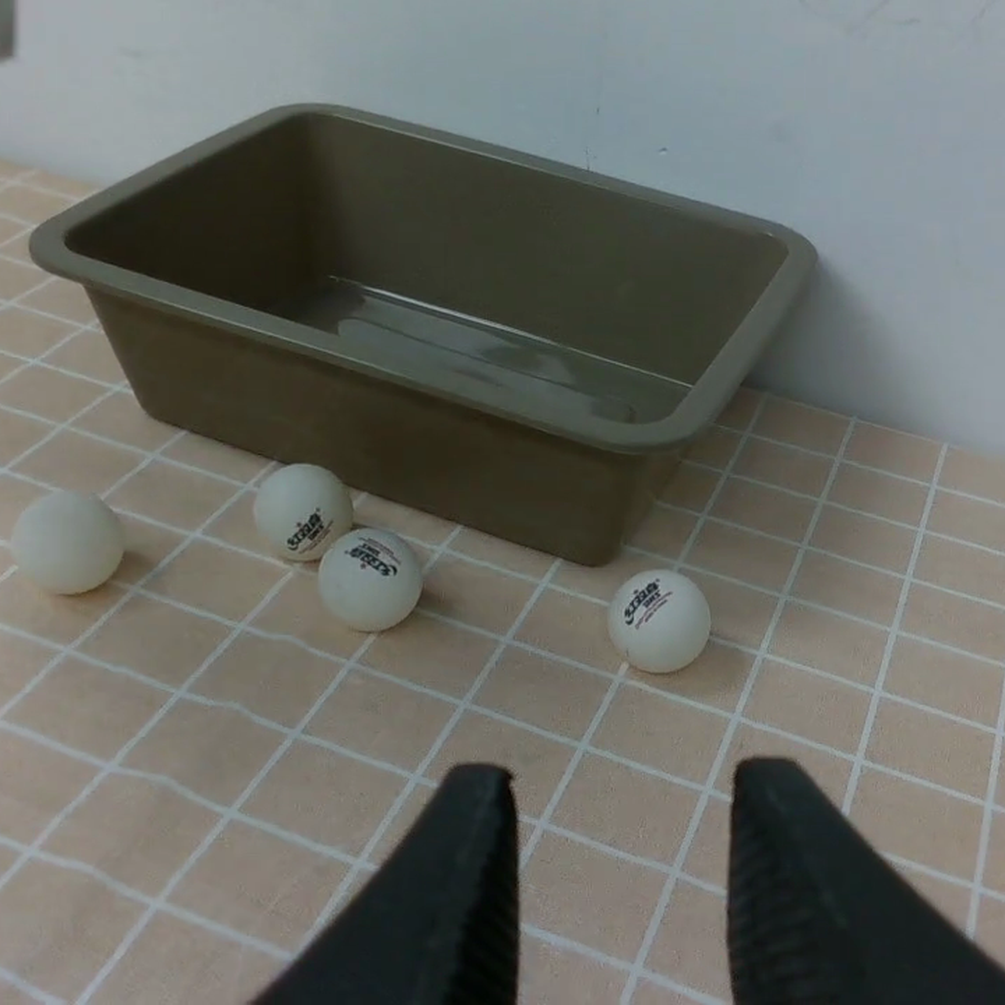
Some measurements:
> Tracing a straight line with your finger from the small white matte ball seen at 370,577 toward the plain ball seen at 66,542, do you move left or right? Return JSON.
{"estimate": "left"}
> If a robot told to pick up whichever of the small white matte ball seen at 370,577 or the plain ball seen at 66,542 is on the left grabbed the wrong one, which did it grab? Return JSON.
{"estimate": "the small white matte ball"}
